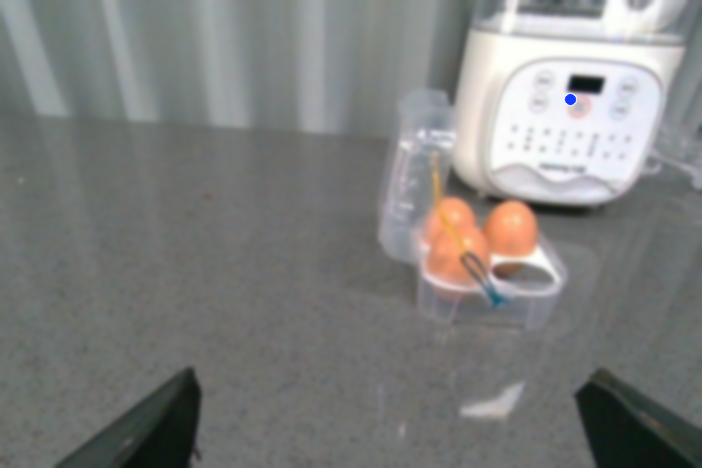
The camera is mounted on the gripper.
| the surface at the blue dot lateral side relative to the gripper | right |
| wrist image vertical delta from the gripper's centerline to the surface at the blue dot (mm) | up: 6 |
